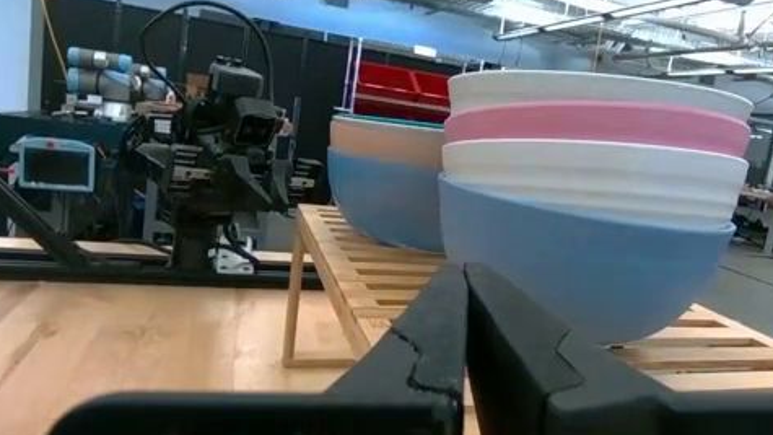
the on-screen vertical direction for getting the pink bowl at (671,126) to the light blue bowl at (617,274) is down
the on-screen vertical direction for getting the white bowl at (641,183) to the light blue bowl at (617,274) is down
